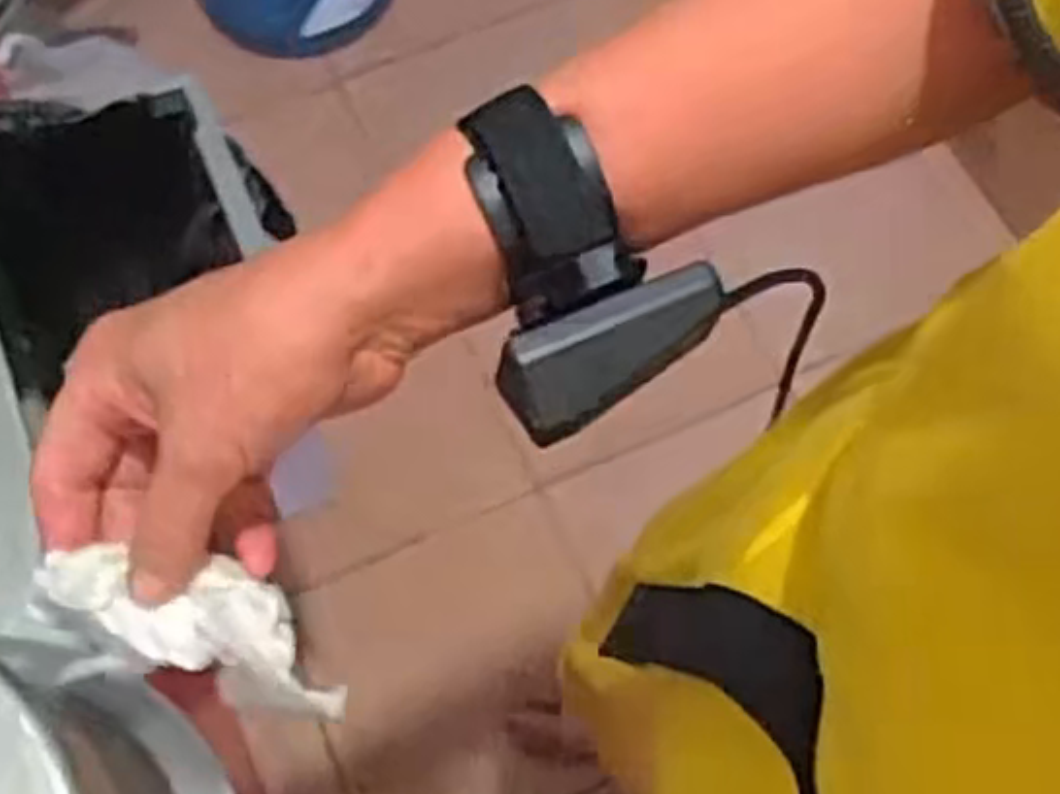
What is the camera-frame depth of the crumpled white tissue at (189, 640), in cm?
40.5
